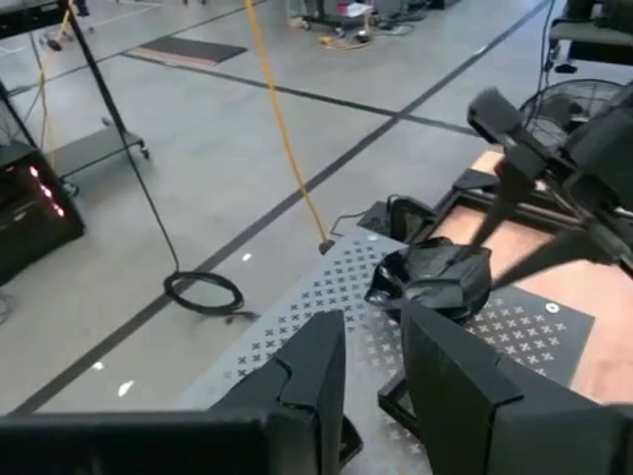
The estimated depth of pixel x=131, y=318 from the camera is 5.7 feet.
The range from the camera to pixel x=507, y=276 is 1.0 feet.
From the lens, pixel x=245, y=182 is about 7.9 feet away.
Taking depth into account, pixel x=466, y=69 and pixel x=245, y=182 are 6.6 feet apart.
